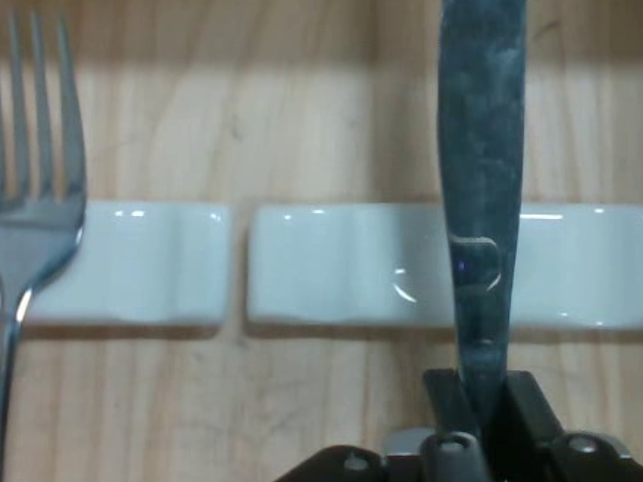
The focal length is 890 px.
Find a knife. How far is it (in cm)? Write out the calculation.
Position in the image: (482, 128)
Edges: (441, 173), (521, 176)
Size in the image = sqrt((521 - 441)**2 + (176 - 173)**2) = 80 px
Real size ~ 1.6 cm
Depth = focal length * real size / size in the image = 890 * 1.6 / 80 = 17.8 cm
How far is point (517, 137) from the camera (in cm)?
17.9
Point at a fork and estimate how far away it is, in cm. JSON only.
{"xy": [24, 231], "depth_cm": 24.2}
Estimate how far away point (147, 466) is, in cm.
24.2
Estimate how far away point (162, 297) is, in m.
0.242
